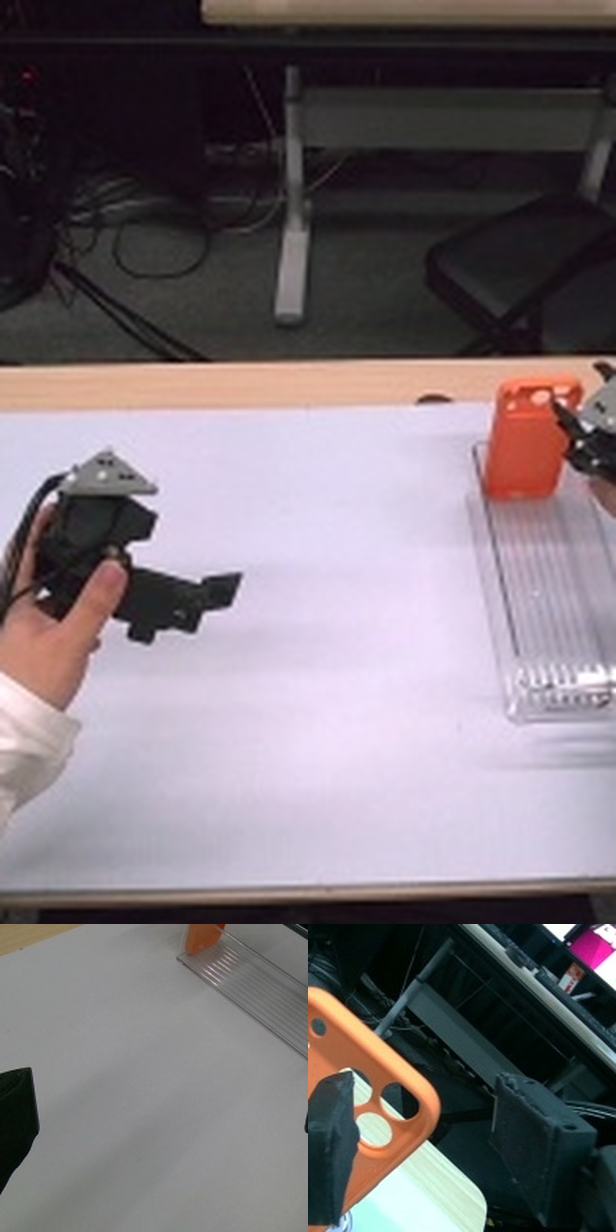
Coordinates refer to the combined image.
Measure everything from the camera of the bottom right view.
Operator: Estimate how far from the lens point (x=583, y=1155) is.
Robot: 7.7 cm
Operator: Can you tell me which is farther away, point (x=564, y=1003) or point (x=322, y=1136)?
Robot: Point (x=564, y=1003)
Operator: How far is point (x=378, y=988) from where the picture was taken?
Robot: 187.6 cm
Operator: distance camera point (x=500, y=954)
Robot: 110.4 cm
Operator: Estimate depth: point (x=321, y=932).
Robot: 179.3 cm
